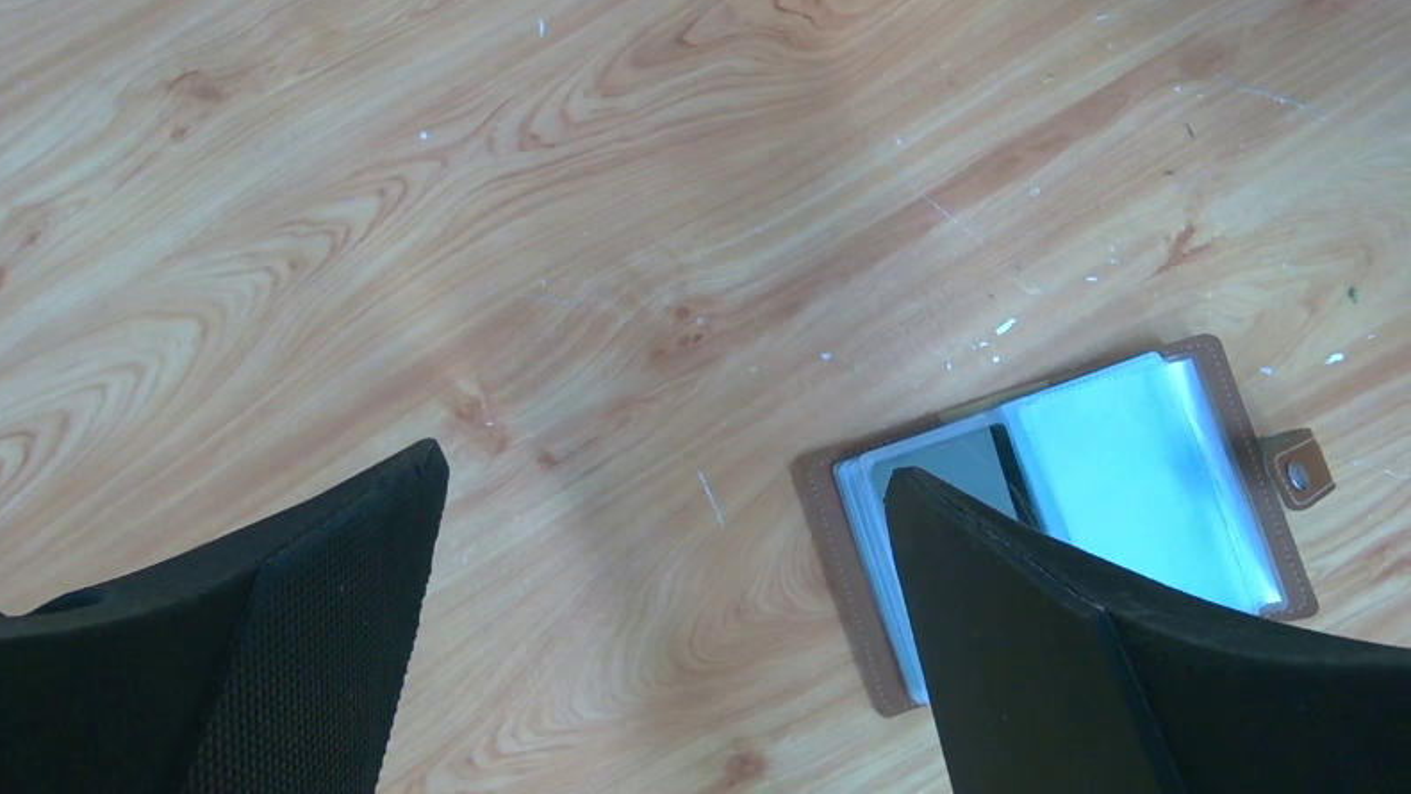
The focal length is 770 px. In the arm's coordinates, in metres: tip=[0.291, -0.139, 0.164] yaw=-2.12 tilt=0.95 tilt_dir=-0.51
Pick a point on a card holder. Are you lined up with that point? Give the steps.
Card holder: at (1281, 463)
Spot straight below the gripper: (689, 452)
Offset right in the picture ≈ 0.202 m
Offset up in the picture ≈ 0.001 m
Picture right, in the arm's axes = (cos(yaw), sin(yaw)) = (cos(-2.12), sin(-2.12)) = (-0.522, -0.853)
Picture up, in the arm's axes = (-sin(yaw), cos(yaw)) = (0.853, -0.522)
Move = offset right × picture right + offset up × picture up = 0.202 × (-0.522, -0.853) + 0.001 × (0.853, -0.522) = (-0.105, -0.173) m
New position = tip + move = (0.291, -0.139) + (-0.105, -0.173) = (0.186, -0.312) m
Distance to move = √((-0.105)² + (-0.173)²) = 0.202 m
Lined up (within 0.02 m)? 0.202 ≥ 0.02, so no
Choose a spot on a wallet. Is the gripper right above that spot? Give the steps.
Wallet: at (1135, 427)
Spot straight below the gripper: (689, 452)
Offset right in the picture ≈ 0.161 m
Offset up in the picture ≈ 0.012 m
Picture right, in the arm's axes = (cos(yaw), sin(yaw)) = (cos(-2.12), sin(-2.12)) = (-0.522, -0.853)
Picture up, in the arm's axes = (-sin(yaw), cos(yaw)) = (0.853, -0.522)
Move = offset right × picture right + offset up × picture up = 0.161 × (-0.522, -0.853) + 0.012 × (0.853, -0.522) = (-0.074, -0.144) m
New position = tip + move = (0.291, -0.139) + (-0.074, -0.144) = (0.217, -0.283) m
Distance to move = √((-0.074)² + (-0.144)²) = 0.162 m
Lined up (within 0.02 m)? 0.162 ≥ 0.02, so no
